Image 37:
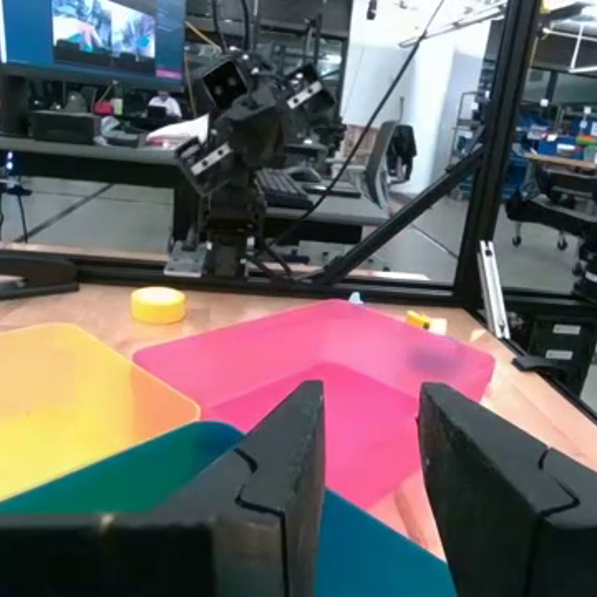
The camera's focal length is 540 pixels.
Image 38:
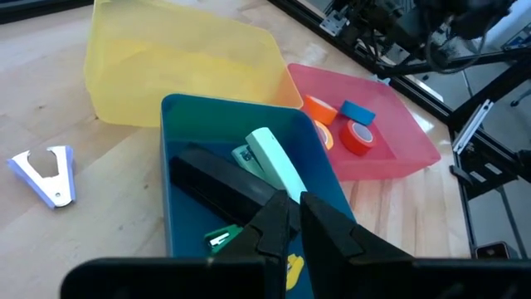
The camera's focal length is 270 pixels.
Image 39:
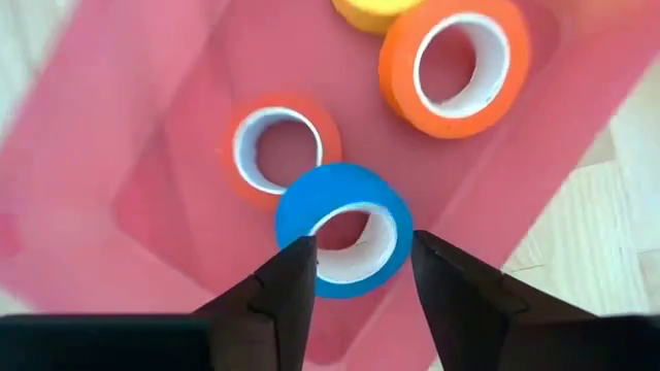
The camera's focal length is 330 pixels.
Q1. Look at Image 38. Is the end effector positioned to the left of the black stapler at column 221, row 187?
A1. nope

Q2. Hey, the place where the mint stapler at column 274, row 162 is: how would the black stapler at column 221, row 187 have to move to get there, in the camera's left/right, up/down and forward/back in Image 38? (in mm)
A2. right by 53 mm, then up by 23 mm, then forward by 40 mm

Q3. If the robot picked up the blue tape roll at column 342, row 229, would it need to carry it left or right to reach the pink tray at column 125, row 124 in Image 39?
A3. left

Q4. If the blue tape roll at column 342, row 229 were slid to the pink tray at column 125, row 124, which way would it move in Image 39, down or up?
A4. up

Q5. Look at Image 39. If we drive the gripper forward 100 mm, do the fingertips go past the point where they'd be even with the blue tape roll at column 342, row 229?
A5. yep

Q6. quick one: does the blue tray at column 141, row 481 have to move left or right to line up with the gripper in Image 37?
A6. right

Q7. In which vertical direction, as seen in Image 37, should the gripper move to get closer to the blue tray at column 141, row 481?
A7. down

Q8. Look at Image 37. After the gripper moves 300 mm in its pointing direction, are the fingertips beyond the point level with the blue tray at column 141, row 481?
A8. yep

